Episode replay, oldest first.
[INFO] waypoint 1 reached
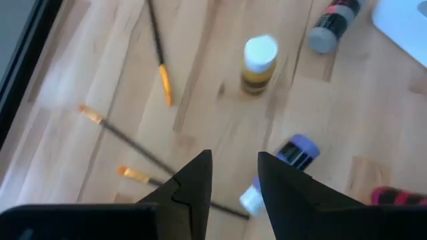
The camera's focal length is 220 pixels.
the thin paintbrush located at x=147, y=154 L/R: left
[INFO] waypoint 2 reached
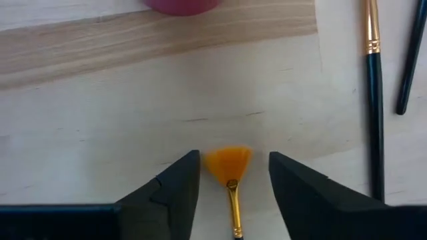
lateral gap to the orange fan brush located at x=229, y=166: 0.4cm left
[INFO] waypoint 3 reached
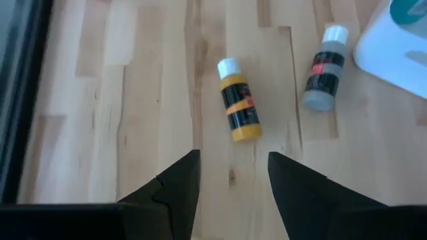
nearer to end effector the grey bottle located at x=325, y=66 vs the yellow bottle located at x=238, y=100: the yellow bottle
